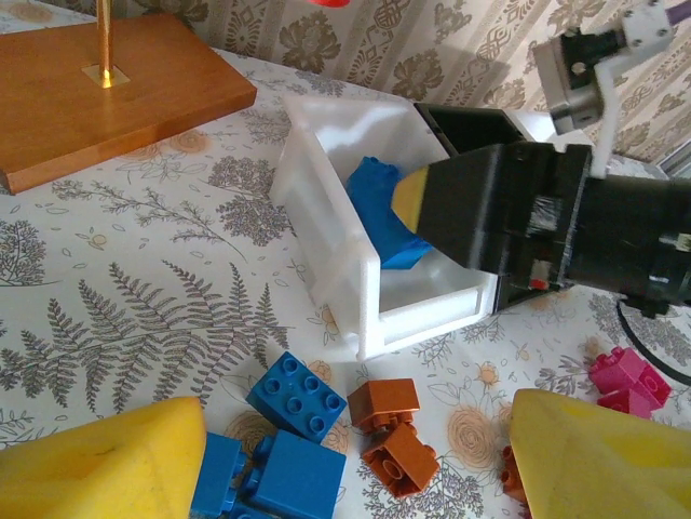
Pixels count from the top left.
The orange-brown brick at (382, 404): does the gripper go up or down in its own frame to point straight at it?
Down.
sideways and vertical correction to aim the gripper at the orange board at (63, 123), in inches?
Left: 7.7 inches, up: 1.3 inches.
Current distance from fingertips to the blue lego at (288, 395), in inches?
5.9 inches.
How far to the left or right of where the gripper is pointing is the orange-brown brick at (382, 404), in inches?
Right: 0.7 inches.
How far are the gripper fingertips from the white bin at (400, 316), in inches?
6.8 inches.
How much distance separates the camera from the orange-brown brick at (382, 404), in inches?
9.5 inches.
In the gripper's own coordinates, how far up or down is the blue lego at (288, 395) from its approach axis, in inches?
Down: 3.9 inches.
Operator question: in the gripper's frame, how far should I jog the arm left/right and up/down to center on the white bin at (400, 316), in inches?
Right: 1.2 inches, down: 3.0 inches.
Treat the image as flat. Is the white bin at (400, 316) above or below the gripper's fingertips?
Above.
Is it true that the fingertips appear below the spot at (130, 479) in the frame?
No.
